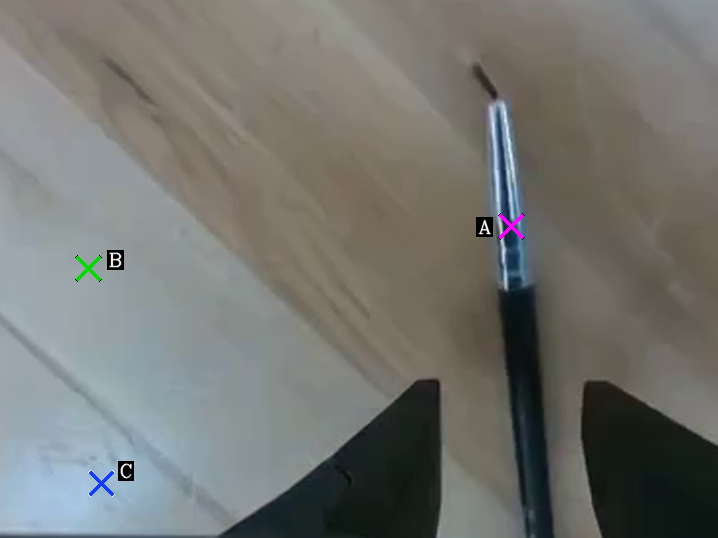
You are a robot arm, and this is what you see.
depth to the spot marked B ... 125 mm.
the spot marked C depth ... 137 mm.
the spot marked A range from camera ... 102 mm.
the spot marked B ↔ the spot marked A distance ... 77 mm.
